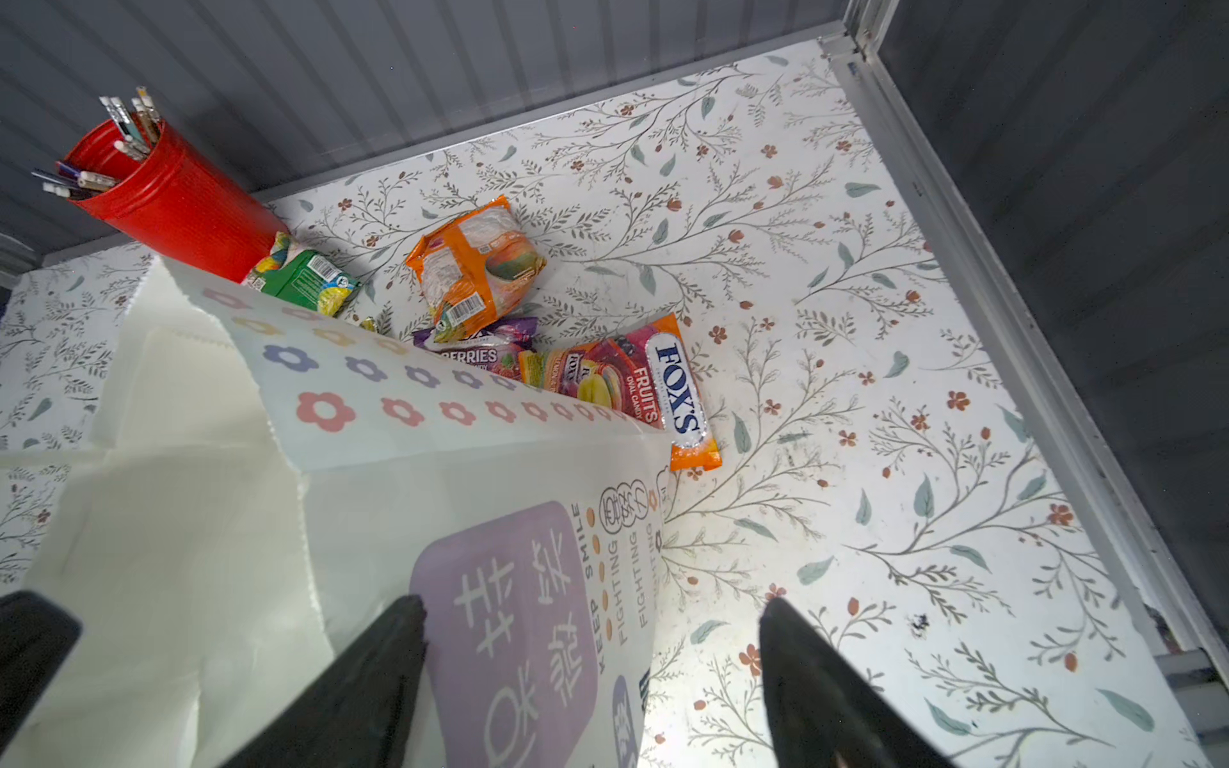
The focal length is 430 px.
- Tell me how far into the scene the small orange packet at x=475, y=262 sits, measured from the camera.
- 42.3 cm
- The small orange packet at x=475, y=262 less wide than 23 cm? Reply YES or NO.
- YES
